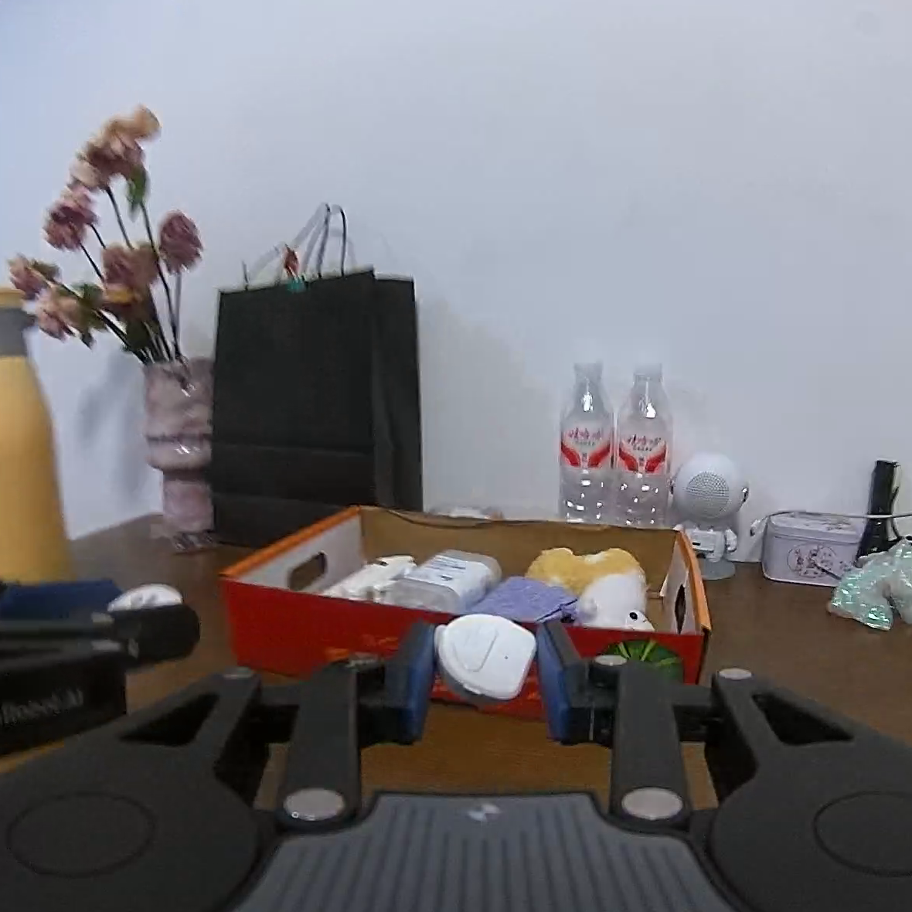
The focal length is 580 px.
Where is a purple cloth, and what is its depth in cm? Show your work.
Position in the image: (528, 600)
Edge pixels: (485, 593), (578, 611)
Span in the image = √((578 - 485)² + (611 - 593)²) = 95 px
Physical span ≈ 7.4 cm
Distance = focal length × physical span / span in the image = 580 × 7.4 / 95 = 45.2 cm
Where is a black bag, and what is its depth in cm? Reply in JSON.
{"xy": [315, 399], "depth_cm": 61.8}
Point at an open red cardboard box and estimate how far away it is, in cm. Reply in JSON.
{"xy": [300, 624], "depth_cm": 37.0}
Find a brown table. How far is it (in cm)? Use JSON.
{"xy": [833, 662], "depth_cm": 38.6}
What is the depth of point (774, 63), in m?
0.492
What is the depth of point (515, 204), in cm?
62.9
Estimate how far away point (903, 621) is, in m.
0.442
